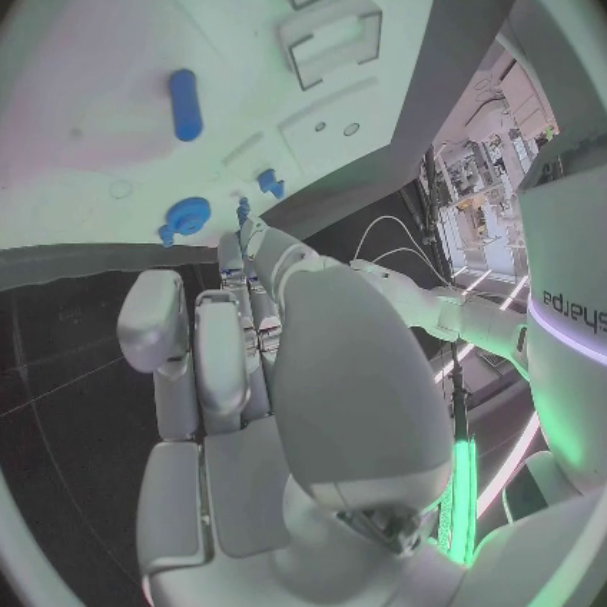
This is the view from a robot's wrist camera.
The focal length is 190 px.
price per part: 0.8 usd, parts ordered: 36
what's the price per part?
0.8 usd
What's the distance to the point at (185, 218) from the camera position? No need to be exact.
214 millimeters
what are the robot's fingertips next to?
they're next to a small blue part at the edge of the white table.
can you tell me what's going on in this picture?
a grey and white robot hand is reaching to the edge of a white surface with a few blue parts on it, with another robot arm and a bright room behind.
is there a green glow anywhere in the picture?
yes, there is
